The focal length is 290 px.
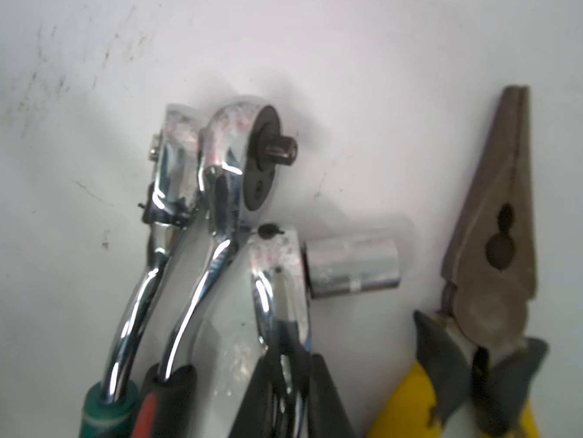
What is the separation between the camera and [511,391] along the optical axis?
0.080 metres

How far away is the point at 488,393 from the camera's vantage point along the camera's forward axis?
82mm

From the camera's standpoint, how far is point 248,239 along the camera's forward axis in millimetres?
91

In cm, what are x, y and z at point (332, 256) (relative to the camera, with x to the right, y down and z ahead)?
(1.2, 1.0, 9.0)

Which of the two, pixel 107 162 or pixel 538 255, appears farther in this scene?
pixel 107 162

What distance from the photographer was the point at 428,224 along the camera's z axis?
9.3cm

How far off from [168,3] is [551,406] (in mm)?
177

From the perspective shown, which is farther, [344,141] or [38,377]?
[38,377]

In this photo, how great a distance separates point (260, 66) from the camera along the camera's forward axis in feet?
0.329

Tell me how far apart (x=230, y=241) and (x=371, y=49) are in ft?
0.241

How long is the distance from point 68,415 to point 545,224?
0.584 feet

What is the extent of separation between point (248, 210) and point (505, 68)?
0.289 feet

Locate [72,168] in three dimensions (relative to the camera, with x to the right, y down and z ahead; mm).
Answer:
(-86, -19, 113)

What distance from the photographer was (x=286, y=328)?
78 millimetres

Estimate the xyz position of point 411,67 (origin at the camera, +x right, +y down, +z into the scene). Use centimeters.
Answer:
(3.8, -4.6, 9.3)

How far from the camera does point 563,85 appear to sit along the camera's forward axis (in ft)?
0.285

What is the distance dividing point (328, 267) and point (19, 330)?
12.6cm

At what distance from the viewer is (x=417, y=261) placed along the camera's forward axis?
0.094m

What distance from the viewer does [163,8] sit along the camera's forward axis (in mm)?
106

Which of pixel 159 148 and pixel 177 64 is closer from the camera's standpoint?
pixel 159 148

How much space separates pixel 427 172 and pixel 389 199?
14mm
